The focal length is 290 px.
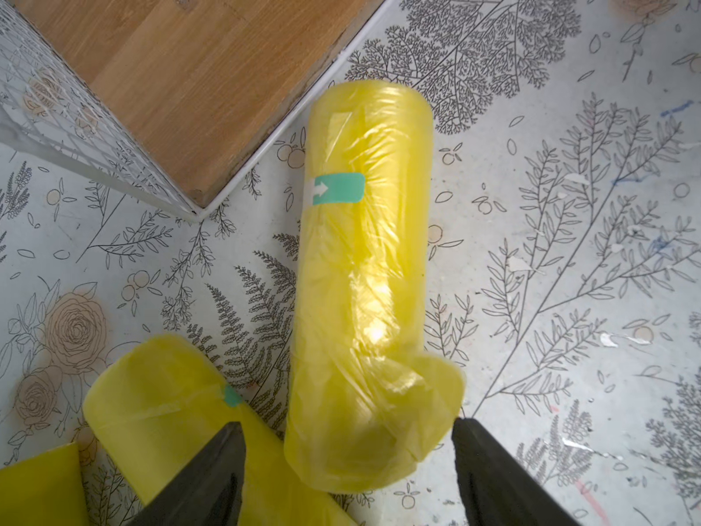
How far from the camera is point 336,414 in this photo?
98 millimetres

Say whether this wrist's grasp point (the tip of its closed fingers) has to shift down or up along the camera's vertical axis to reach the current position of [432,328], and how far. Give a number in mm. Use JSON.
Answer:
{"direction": "up", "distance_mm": 22}

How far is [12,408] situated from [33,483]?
0.216 feet

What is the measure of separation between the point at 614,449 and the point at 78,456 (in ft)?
0.847

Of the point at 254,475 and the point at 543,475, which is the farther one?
the point at 543,475

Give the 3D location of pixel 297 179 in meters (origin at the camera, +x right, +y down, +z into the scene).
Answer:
(-0.028, -0.041, 0.155)

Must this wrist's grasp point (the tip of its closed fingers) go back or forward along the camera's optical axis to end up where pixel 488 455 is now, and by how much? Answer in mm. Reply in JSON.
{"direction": "back", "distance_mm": 21}

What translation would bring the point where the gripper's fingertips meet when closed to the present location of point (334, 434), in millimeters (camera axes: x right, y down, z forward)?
(-4, 2, 2)

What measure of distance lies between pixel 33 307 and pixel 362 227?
20.1 cm

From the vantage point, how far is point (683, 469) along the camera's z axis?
0.404 ft

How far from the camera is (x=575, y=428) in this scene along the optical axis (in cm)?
12.9

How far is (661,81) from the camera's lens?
0.450ft

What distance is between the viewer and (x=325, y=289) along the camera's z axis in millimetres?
106

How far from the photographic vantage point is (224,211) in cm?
15.8

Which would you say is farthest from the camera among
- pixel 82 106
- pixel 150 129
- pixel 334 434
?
pixel 82 106

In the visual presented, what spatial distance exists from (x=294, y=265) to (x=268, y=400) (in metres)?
0.064

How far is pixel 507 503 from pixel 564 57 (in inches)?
6.90

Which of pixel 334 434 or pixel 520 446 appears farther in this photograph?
pixel 520 446

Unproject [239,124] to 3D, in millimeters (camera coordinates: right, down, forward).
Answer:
(-56, -66, 149)

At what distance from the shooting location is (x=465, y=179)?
0.473 feet

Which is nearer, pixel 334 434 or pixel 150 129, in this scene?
pixel 334 434

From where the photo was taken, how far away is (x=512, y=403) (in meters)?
0.133

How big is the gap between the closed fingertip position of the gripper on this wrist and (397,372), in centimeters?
2.4

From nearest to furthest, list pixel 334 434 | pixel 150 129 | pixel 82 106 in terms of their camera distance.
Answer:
pixel 334 434, pixel 150 129, pixel 82 106

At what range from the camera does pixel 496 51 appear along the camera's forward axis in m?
0.148

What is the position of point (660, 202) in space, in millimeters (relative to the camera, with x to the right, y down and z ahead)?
(137, -25, 133)

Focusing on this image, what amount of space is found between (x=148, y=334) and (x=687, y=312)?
255mm
